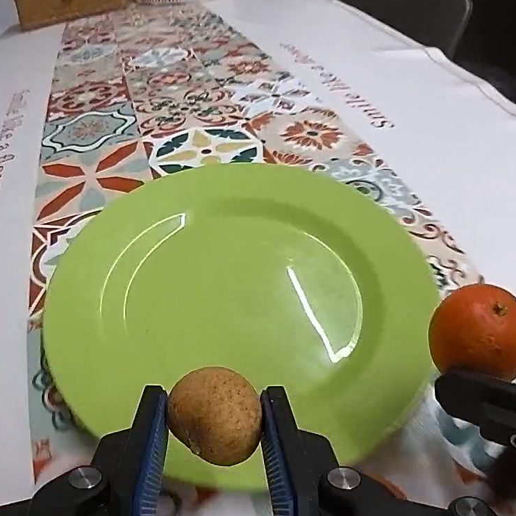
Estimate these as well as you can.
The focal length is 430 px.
In this shot, the vertical image direction of the green plate at column 273, row 273 with respect to the small tan round fruit at column 212, row 405 is up.
the small tan round fruit at column 212, row 405 is the destination; in depth from the camera, the green plate at column 273, row 273 goes closer
